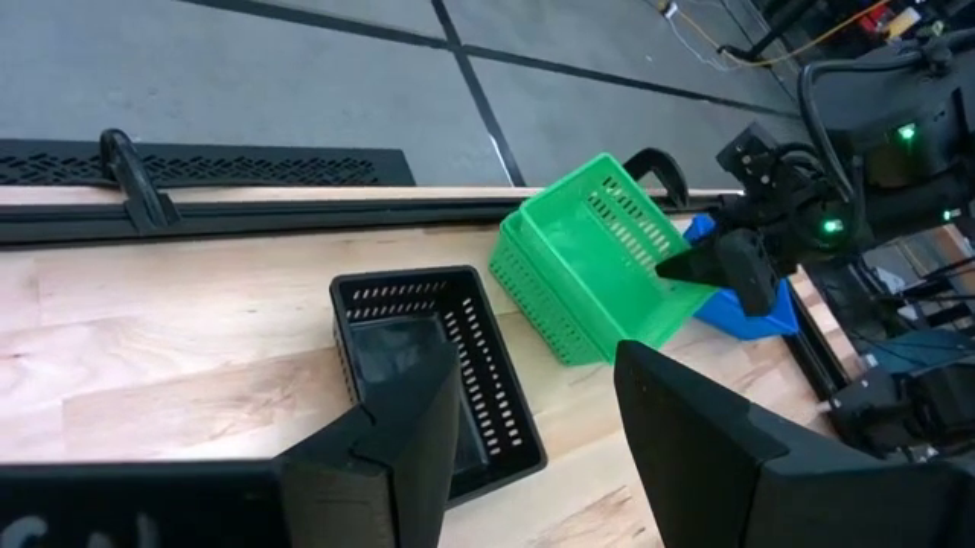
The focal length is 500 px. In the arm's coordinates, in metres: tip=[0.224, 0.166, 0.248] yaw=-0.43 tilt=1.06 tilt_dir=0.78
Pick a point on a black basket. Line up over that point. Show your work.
Black basket: pixel (407, 311)
Where the gripper would land: (283, 522)
Error right in the picture ≈ 0.055 m
Error up in the picture ≈ 0.153 m
Picture right, in the arm's axes = (cos(yaw), sin(yaw)) = (cos(-0.43), sin(-0.43)) = (0.909, -0.417)
Picture up, in the arm's axes = (-sin(yaw), cos(yaw)) = (0.417, 0.909)
Move = error right × picture right + error up × picture up = 0.055 × (0.909, -0.417) + 0.153 × (0.417, 0.909) = (0.114, 0.116) m
Target = tip + move = (0.224, 0.166) + (0.114, 0.116) = (0.338, 0.282) m
Distance to move = √(0.114² + 0.116²) = 0.163 m
Lined up already (within 0.02 m)? 0.163 ≥ 0.02, so no
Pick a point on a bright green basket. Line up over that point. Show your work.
Bright green basket: pixel (587, 241)
Where the gripper would land: (283, 522)
Error right in the picture ≈ 0.226 m
Error up in the picture ≈ 0.272 m
Picture right, in the arm's axes = (cos(yaw), sin(yaw)) = (cos(-0.43), sin(-0.43)) = (0.909, -0.417)
Picture up, in the arm's axes = (-sin(yaw), cos(yaw)) = (0.417, 0.909)
Move = error right × picture right + error up × picture up = 0.226 × (0.909, -0.417) + 0.272 × (0.417, 0.909) = (0.319, 0.153) m
Target = tip + move = (0.224, 0.166) + (0.319, 0.153) = (0.543, 0.319) m
Distance to move = √(0.319² + 0.153²) = 0.354 m
Lined up already (within 0.02 m)? 0.354 ≥ 0.02, so no
